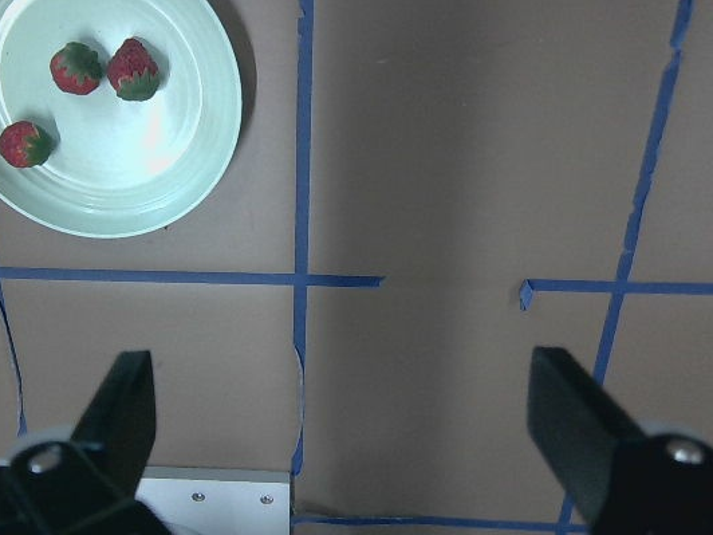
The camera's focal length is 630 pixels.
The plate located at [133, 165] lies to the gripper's left.
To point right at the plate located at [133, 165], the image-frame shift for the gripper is up.
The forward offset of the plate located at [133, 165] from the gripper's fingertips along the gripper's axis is 283 mm.
